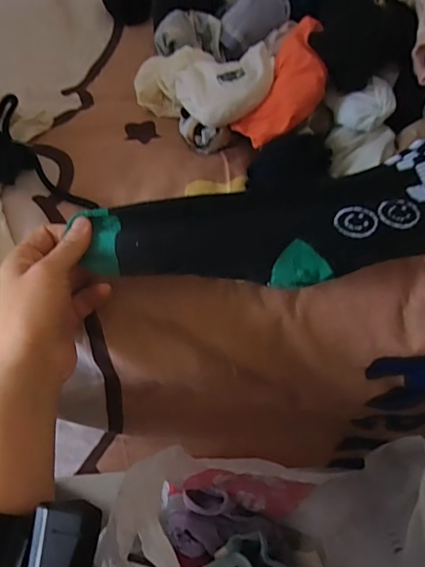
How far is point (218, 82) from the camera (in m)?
0.430
